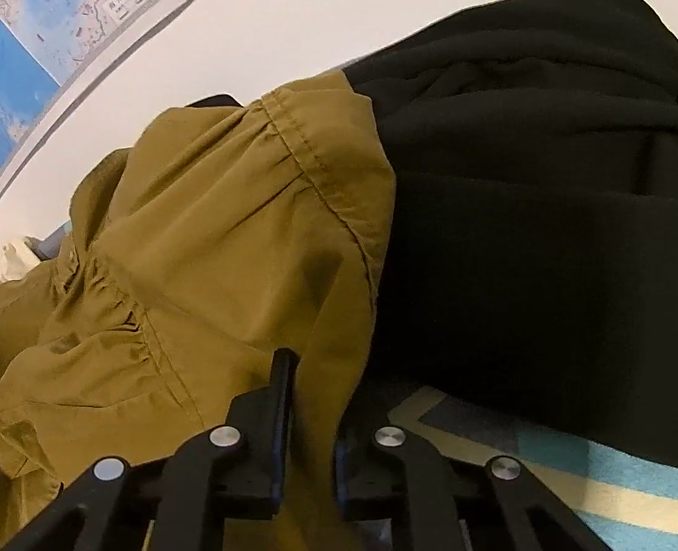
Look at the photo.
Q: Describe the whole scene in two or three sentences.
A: A black two-fingered gripper reaches in from the bottom of the view, with an olive-brown garment with gathered seams by its fingers. A black piece of clothing lies to the right, on a patterned fabric in blue, cream and grey. Behind them is a pale surface, with part of what looks like a map at the top left.
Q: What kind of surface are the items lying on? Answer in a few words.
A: A patterned fabric, possibly bedding
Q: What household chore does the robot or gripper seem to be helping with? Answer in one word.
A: Laundry
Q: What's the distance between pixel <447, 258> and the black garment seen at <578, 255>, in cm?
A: 4
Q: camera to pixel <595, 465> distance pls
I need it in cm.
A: 9
